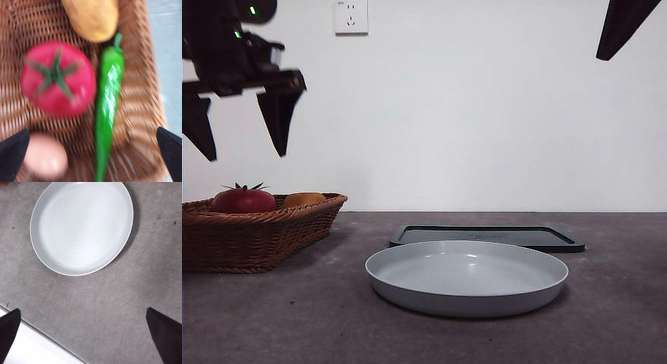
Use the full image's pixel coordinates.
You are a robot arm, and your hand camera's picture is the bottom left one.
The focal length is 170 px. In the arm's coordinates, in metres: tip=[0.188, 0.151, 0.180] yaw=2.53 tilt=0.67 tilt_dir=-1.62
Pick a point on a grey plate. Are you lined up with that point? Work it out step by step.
Grey plate: pixel (82, 225)
Where the gripper would land if lowered straight down: (122, 308)
Gap right in the picture ≈ -0.062 m
Gap up in the picture ≈ 0.143 m
Picture right, in the arm's axes = (cos(yaw), sin(yaw)) = (cos(2.53), sin(2.53)) = (-0.819, 0.574)
Picture up, in the arm's axes = (-sin(yaw), cos(yaw)) = (-0.574, -0.819)
Move = gap right × picture right + gap up × picture up = -0.062 × (-0.819, 0.574) + 0.143 × (-0.574, -0.819) = (-0.031, -0.153) m
Goal = tip + move = (0.188, 0.151) + (-0.031, -0.153) = (0.157, -0.002) m
Distance to move = √((-0.031)² + (-0.153)²) = 0.156 m
Lined up (within 0.02 m)? 0.156 ≥ 0.02, so no
